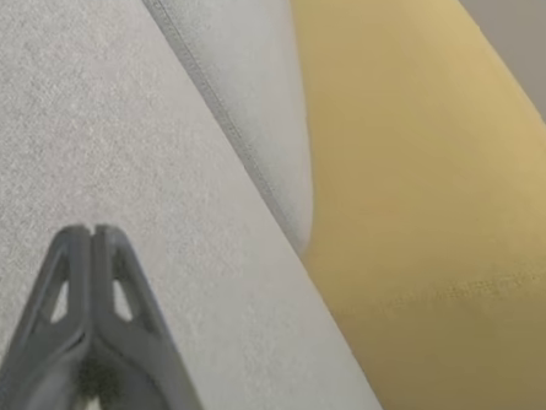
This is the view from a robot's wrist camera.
More than 40 inches between the camera and pixel (x=306, y=0)? True or false?
=> True.
Could you check which is nearer to the camera, pixel (x=152, y=189) or pixel (x=48, y=162)?
=> Pixel (x=48, y=162).
depth of pixel (x=234, y=201)
Use inches.
=> 16.7 inches.
